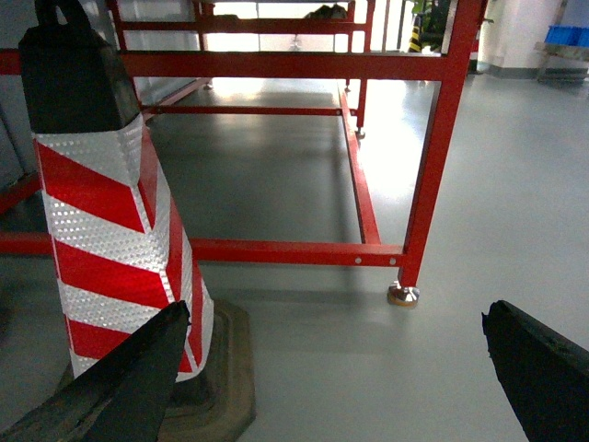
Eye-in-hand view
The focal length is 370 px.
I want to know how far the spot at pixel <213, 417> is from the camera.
Approx. 636 millimeters
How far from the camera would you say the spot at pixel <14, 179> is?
Approx. 1307 millimeters
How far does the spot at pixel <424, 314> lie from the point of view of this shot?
Approx. 888 millimeters
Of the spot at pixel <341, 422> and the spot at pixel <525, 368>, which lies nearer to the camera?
The spot at pixel <525, 368>
